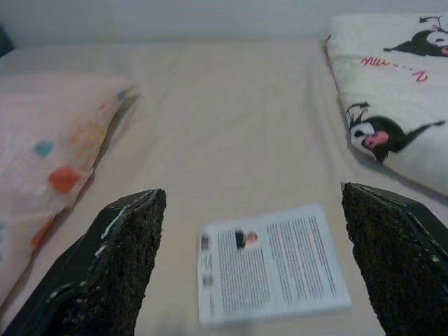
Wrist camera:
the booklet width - 19.2 cm
